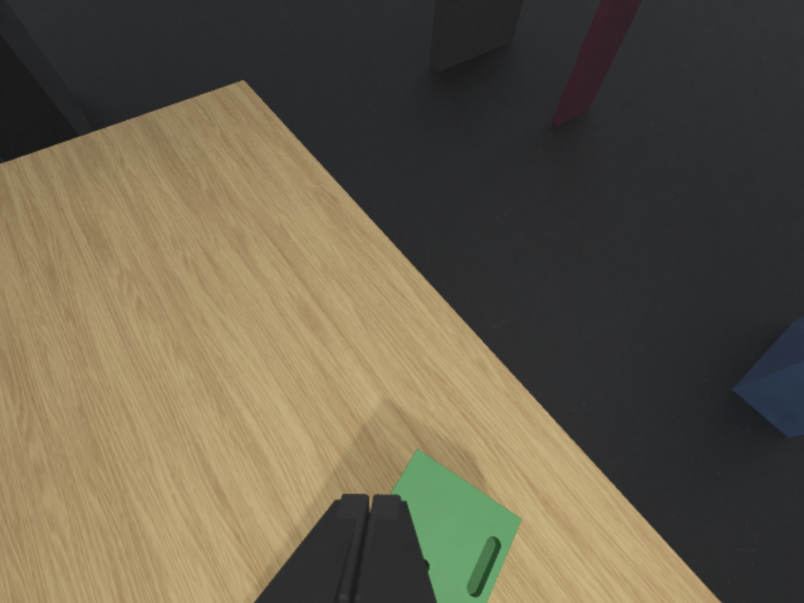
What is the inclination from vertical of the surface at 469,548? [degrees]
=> 90°
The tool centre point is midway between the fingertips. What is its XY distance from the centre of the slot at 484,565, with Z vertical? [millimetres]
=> 79mm
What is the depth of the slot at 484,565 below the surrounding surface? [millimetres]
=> 17mm
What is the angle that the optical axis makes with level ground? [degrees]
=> 60°
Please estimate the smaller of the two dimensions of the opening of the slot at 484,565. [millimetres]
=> 11mm
